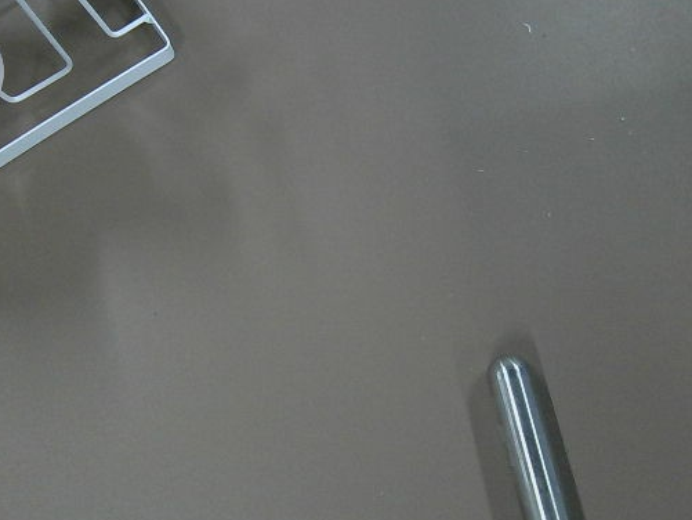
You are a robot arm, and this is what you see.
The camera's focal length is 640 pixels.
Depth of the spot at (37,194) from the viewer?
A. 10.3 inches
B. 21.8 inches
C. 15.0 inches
C.
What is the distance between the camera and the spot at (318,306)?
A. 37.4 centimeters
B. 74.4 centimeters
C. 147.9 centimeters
A.
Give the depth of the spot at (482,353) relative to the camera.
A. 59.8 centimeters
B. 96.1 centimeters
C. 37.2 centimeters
C.
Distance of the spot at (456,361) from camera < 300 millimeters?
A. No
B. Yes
A.
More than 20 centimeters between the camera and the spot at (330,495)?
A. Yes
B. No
A.
